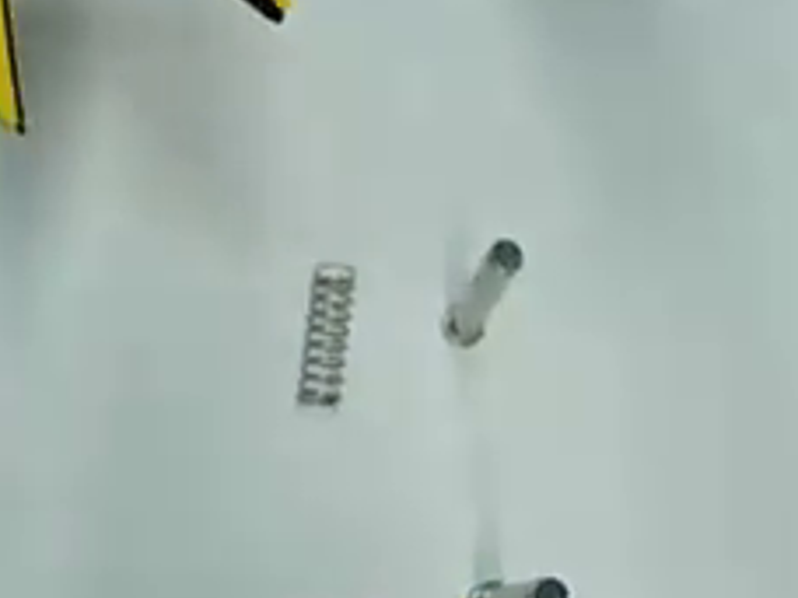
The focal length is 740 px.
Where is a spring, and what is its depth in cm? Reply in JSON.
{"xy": [334, 281], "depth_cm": 27.9}
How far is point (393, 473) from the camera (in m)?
0.26
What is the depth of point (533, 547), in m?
0.25
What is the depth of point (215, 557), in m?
0.24
